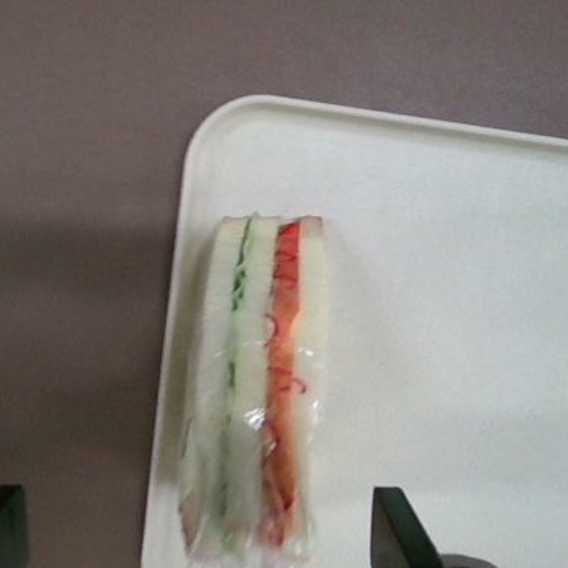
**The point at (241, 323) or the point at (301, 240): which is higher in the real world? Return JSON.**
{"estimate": "point at (241, 323)"}

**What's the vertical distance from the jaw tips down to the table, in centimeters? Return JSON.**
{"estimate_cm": 12.8}

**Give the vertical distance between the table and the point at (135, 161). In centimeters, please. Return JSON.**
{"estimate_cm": 0.0}

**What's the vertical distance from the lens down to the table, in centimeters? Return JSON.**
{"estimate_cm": 27.7}

